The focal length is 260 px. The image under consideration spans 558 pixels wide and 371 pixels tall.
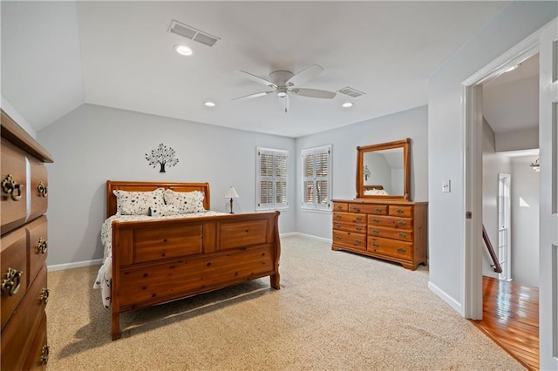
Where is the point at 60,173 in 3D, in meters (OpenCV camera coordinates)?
(-3.12, -0.17, 3.70)

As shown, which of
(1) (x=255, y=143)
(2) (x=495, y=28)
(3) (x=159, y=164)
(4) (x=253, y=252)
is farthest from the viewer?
(1) (x=255, y=143)

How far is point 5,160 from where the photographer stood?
63cm

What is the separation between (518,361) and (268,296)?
6.54 ft

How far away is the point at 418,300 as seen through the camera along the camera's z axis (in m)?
2.65

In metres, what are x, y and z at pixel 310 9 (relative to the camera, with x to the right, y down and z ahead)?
(0.23, -1.28, 1.88)

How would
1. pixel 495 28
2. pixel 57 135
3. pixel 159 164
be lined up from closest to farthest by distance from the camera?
pixel 495 28 < pixel 57 135 < pixel 159 164

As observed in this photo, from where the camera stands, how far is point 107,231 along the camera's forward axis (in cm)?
321

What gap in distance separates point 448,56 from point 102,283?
3742 millimetres

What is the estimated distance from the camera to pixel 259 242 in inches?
116

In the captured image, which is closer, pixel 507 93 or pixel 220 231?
pixel 220 231

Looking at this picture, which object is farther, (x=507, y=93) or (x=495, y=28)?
(x=507, y=93)

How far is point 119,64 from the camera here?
8.81 ft

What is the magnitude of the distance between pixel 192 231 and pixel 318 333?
1.42 meters

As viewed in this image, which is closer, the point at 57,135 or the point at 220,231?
the point at 220,231

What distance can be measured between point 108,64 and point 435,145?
357cm

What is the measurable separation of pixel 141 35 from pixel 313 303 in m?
2.91

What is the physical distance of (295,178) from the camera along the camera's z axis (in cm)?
643

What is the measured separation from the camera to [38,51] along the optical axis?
206 cm

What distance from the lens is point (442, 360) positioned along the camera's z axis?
1746 millimetres

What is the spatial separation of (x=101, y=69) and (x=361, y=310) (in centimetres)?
364

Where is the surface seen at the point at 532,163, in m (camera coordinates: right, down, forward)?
(4.44, -0.39, 4.54)

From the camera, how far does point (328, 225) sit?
559 centimetres
